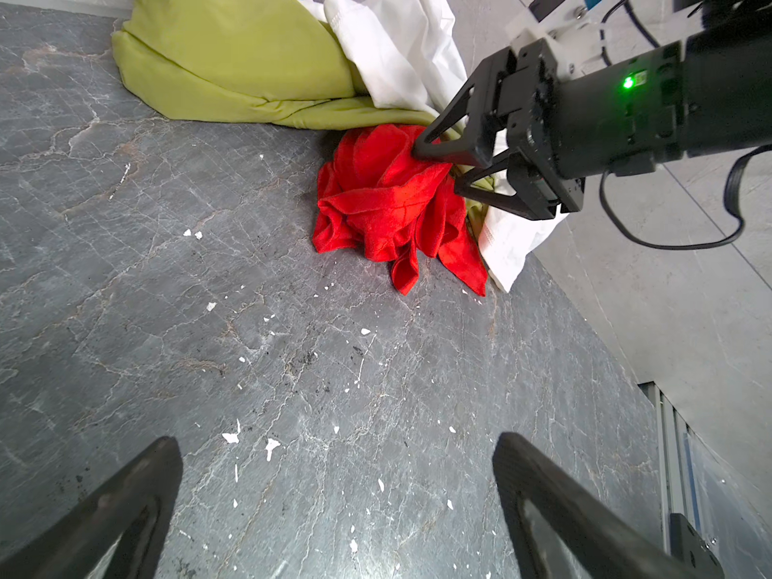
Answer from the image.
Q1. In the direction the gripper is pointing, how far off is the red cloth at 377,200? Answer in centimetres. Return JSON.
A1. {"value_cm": 20.1}

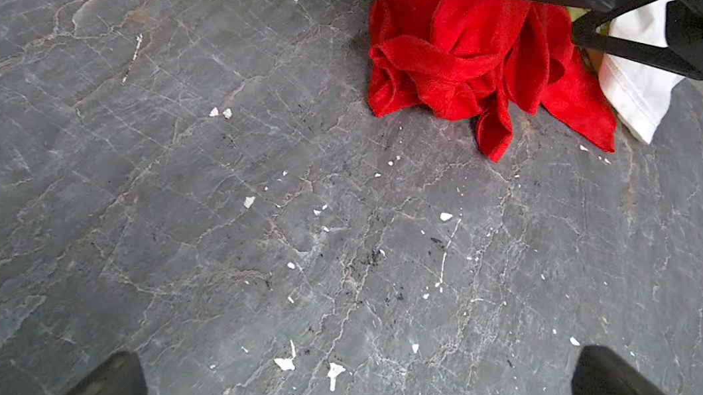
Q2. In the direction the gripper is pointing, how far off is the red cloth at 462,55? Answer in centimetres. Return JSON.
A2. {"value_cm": 21.0}

